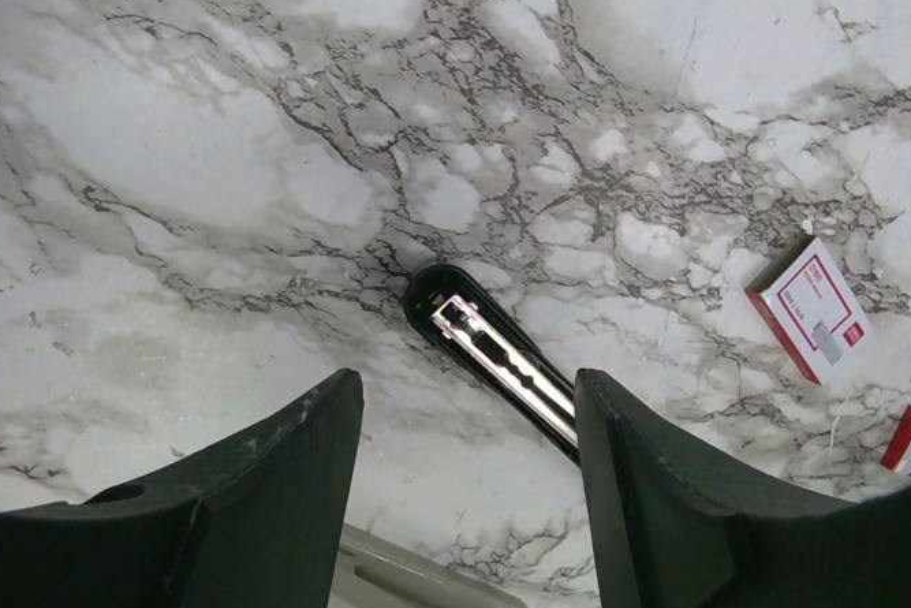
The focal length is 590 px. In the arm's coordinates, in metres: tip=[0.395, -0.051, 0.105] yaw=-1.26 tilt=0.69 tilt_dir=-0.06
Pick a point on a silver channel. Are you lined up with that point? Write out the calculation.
Silver channel: at (475, 321)
Going straight down, the gripper lands at: (426, 321)
Gap right in the image ≈ 0.018 m
Gap up in the image ≈ -0.002 m
Image right, in the arm's axes = (cos(yaw), sin(yaw)) = (cos(-1.26), sin(-1.26)) = (0.306, -0.952)
Image up, in the arm's axes = (-sin(yaw), cos(yaw)) = (0.952, 0.306)
Move = gap right * image right + gap up * image up = 0.018 * (0.306, -0.952) + (-0.002) * (0.952, 0.306) = (0.004, -0.018) m
New position = tip + move = (0.395, -0.051) + (0.004, -0.018) = (0.399, -0.069) m
Length of the move = sqrt(0.004^2 + (-0.018)^2) = 0.018 m
Lined up (within 0.02 m)? 0.018 < 0.02, so yes
